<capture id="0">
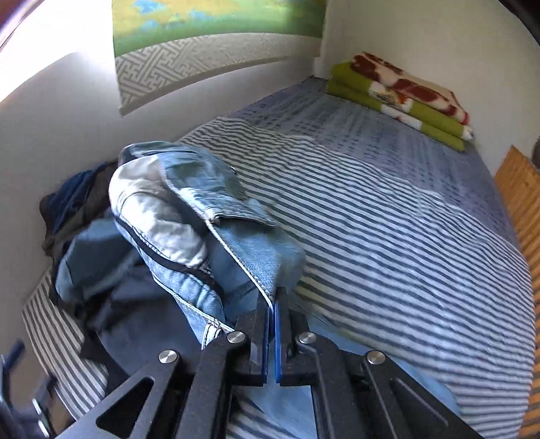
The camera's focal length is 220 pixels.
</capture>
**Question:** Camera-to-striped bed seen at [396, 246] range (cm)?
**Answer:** 40.8

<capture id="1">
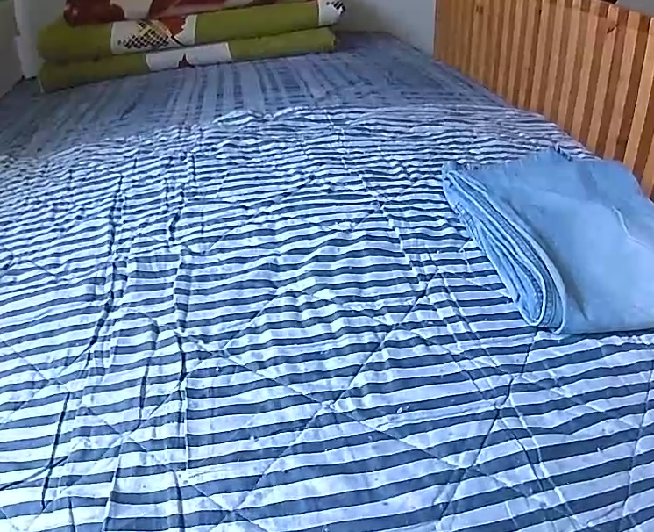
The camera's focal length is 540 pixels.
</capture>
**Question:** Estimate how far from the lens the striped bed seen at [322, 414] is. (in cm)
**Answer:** 35.4

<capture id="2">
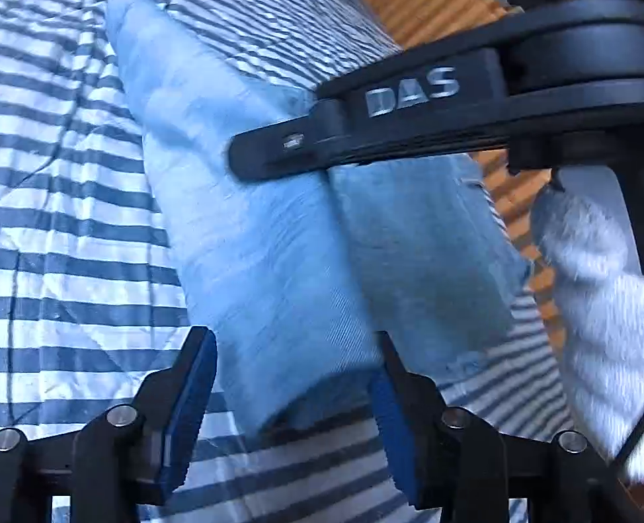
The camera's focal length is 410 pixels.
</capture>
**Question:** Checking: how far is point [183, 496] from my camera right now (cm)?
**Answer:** 16.4

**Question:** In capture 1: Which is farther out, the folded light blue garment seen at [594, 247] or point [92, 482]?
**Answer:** folded light blue garment seen at [594, 247]

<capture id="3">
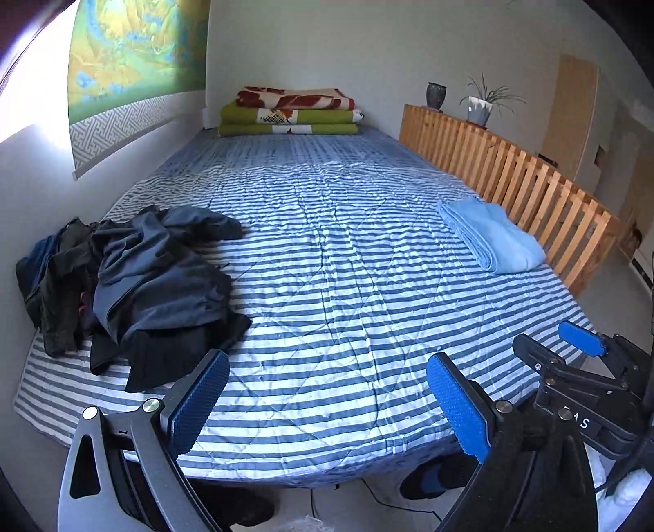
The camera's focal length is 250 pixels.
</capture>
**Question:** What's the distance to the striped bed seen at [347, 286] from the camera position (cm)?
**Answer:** 50.7

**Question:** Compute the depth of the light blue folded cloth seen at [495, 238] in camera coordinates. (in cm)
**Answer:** 64.1

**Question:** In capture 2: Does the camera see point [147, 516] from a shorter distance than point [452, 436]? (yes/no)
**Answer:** No.

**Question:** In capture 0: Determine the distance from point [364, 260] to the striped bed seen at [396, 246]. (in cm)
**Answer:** 9.2

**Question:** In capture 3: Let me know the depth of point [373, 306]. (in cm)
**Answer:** 47.4

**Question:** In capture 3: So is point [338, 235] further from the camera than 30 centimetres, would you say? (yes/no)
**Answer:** Yes.

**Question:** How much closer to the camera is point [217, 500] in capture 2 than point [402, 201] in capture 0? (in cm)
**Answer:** 33.3

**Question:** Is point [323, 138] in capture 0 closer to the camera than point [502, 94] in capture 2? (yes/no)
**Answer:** No.

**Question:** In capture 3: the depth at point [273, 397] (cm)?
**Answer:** 33.7

